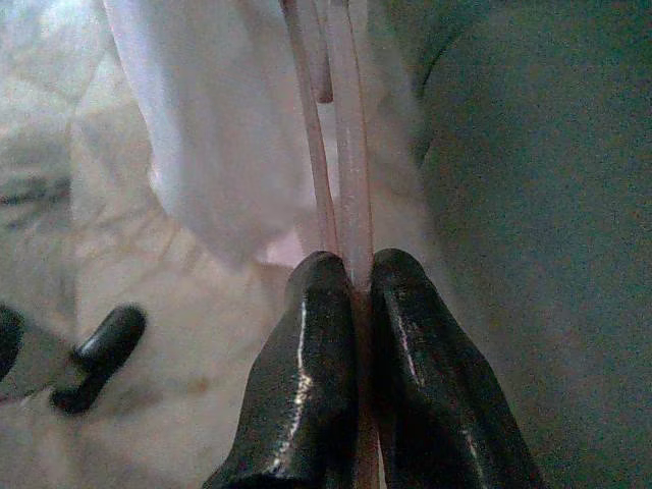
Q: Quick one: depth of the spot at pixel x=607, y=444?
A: 11.9 inches
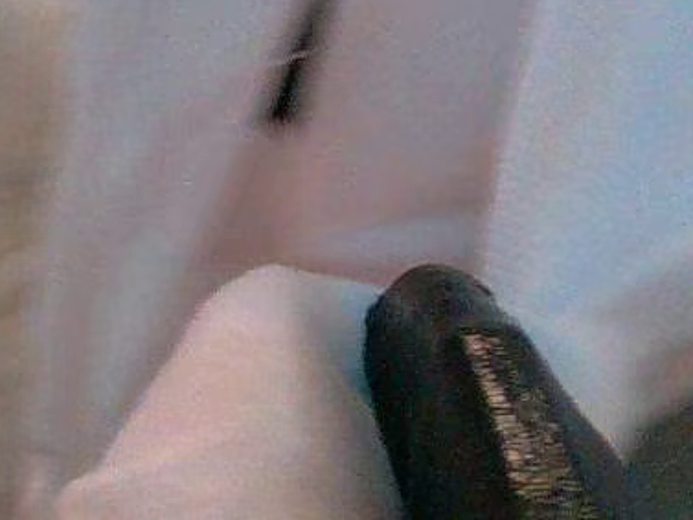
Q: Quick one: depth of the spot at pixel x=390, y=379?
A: 3.0 inches
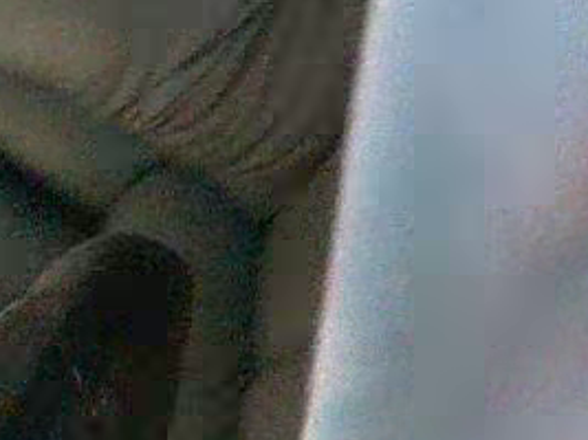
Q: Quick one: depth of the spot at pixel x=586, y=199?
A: 3.3 inches
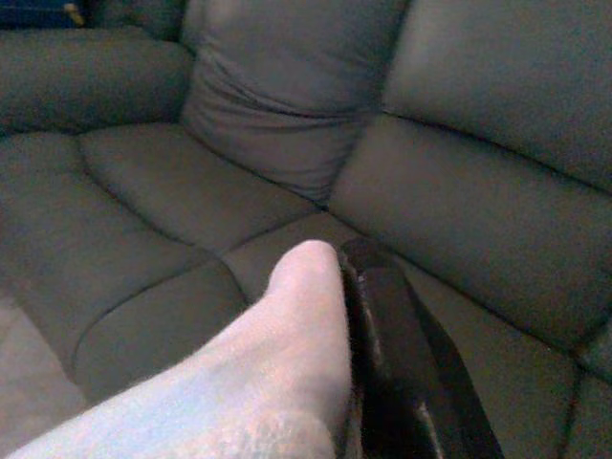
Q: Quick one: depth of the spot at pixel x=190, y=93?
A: 37.5 inches
